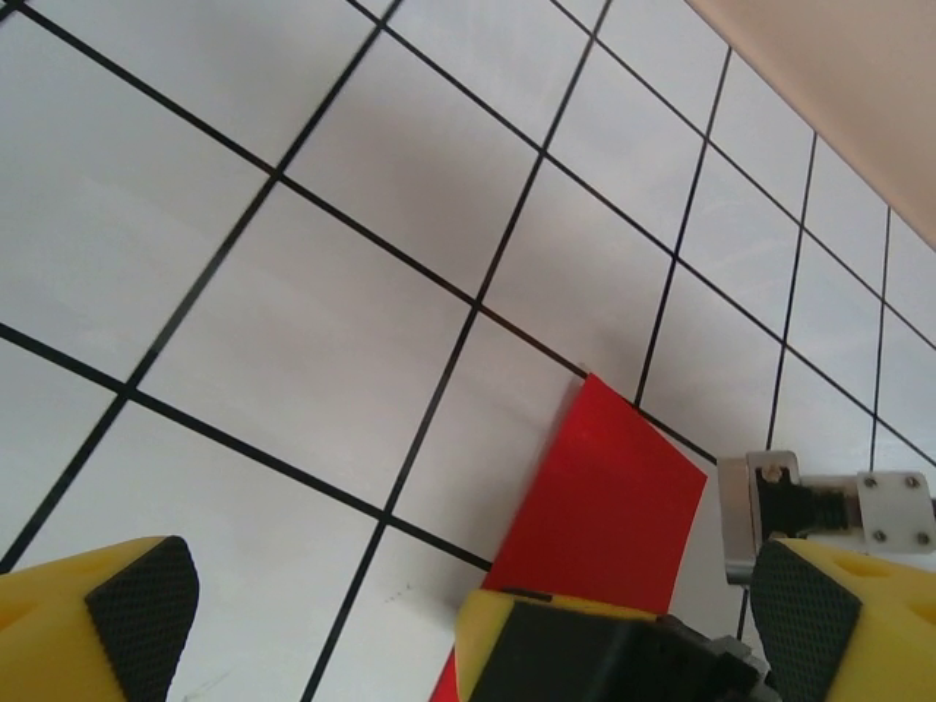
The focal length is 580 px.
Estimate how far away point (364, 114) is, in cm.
25.5
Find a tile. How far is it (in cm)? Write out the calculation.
Pixel: (313, 347)
Edge pixels: (209, 287), (429, 397)
Span in pixels = √((429 - 209)² + (397 - 287)²) = 246 px
True span ≈ 9.3 cm
Depth = focal length × true span / span in pixels = 580 × 9.3 / 246 = 21.9 cm
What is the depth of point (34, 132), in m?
0.192
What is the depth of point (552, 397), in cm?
26.9
